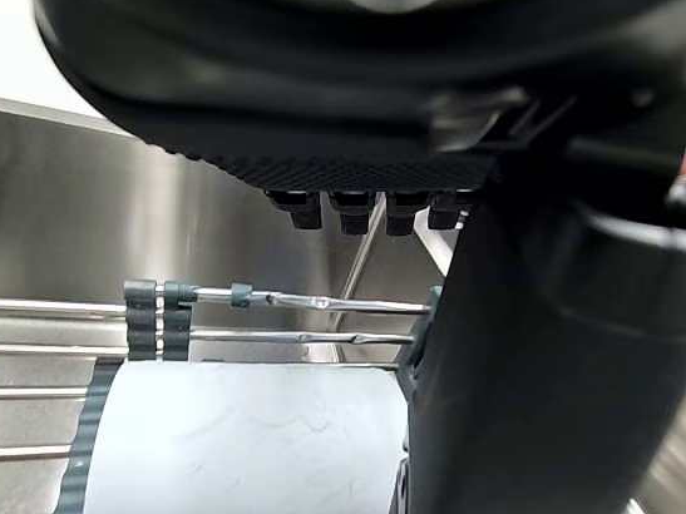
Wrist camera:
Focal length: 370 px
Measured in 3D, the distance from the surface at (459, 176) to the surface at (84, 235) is 364 millimetres.
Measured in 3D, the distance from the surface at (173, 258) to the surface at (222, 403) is 221 millimetres.
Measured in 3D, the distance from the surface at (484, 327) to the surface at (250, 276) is 362 millimetres.
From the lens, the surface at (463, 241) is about 63 millimetres away.
